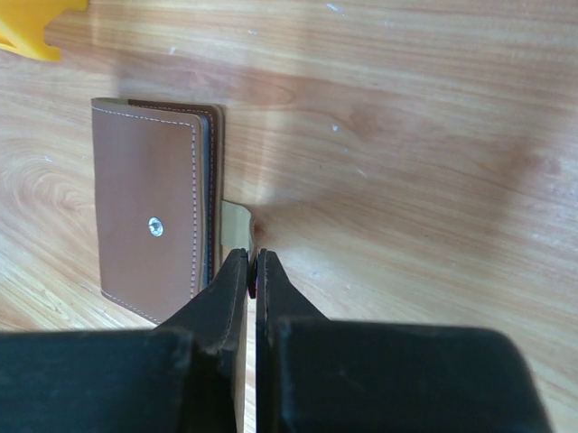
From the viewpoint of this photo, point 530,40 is 11 centimeters away.
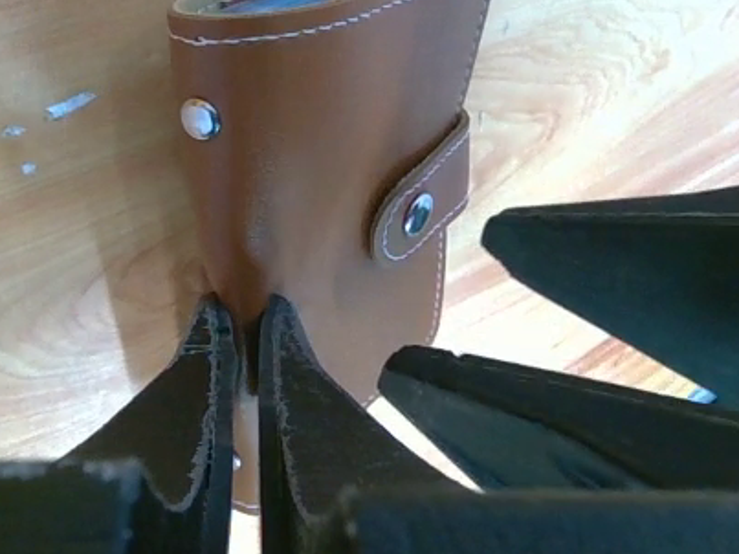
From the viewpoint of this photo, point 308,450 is 8 centimeters away.
